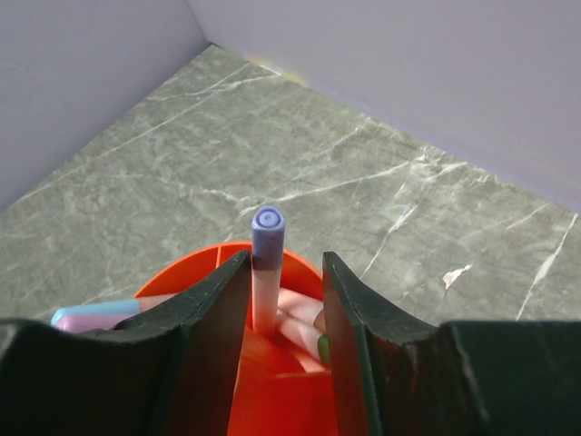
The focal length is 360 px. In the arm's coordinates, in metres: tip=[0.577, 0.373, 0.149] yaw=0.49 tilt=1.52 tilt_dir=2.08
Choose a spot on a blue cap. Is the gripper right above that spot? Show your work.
Blue cap: at (269, 224)
Going straight down, the gripper lands at: (284, 260)
Gap right in the picture ≈ 0.004 m
Gap up in the picture ≈ 0.000 m
Picture right, in the arm's axes = (cos(yaw), sin(yaw)) = (cos(0.49), sin(0.49)) = (0.882, 0.471)
Picture up, in the arm's axes = (-sin(yaw), cos(yaw)) = (-0.471, 0.882)
Move = gap right * picture right + gap up * picture up = 0.004 * (0.882, 0.471) + 0.000 * (-0.471, 0.882) = (0.004, 0.002) m
Goal = tip + move = (0.577, 0.373) + (0.004, 0.002) = (0.581, 0.375) m
Length of the move = sqrt(0.004^2 + 0.002^2) = 0.004 m
Lined up (within 0.02 m)? 0.004 < 0.02, so yes
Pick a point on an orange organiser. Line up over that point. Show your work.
Orange organiser: at (281, 397)
Going straight down, the gripper lands at: (284, 260)
Gap right in the picture ≈ -0.012 m
Gap up in the picture ≈ -0.047 m
Picture right, in the arm's axes = (cos(yaw), sin(yaw)) = (cos(0.49), sin(0.49)) = (0.882, 0.471)
Picture up, in the arm's axes = (-sin(yaw), cos(yaw)) = (-0.471, 0.882)
Move = gap right * picture right + gap up * picture up = -0.012 * (0.882, 0.471) + (-0.047) * (-0.471, 0.882) = (0.012, -0.047) m
Goal = tip + move = (0.577, 0.373) + (0.012, -0.047) = (0.589, 0.326) m
Length of the move = sqrt(0.012^2 + (-0.047)^2) = 0.049 m
Lined up before moving (within 0.02 m)? 0.049 >= 0.02, so no
